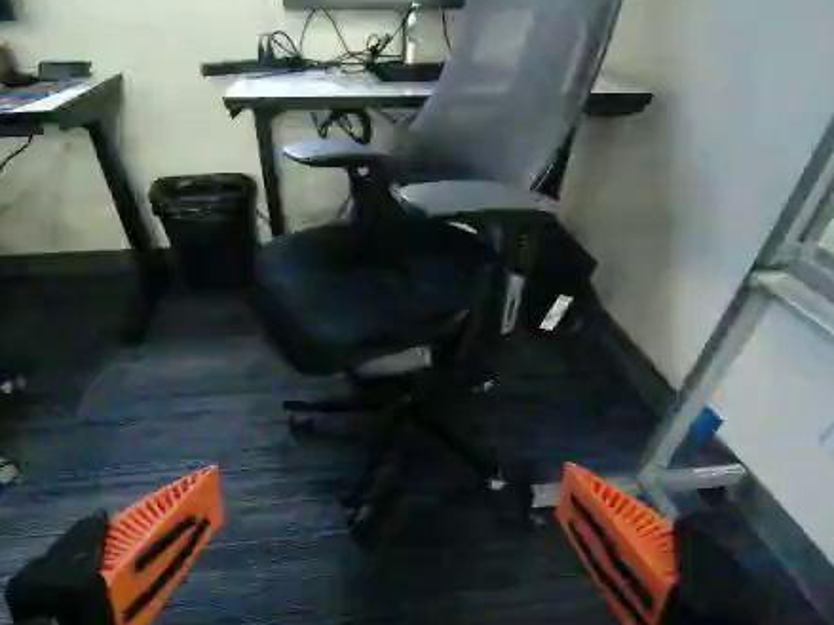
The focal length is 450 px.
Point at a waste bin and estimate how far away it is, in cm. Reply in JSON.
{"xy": [206, 240], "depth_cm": 177.5}
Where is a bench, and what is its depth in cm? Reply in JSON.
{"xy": [306, 90], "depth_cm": 131.1}
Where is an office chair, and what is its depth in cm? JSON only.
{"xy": [519, 54], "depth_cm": 77.3}
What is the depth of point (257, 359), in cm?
156.6
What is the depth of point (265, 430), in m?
1.325
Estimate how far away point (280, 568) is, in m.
1.010
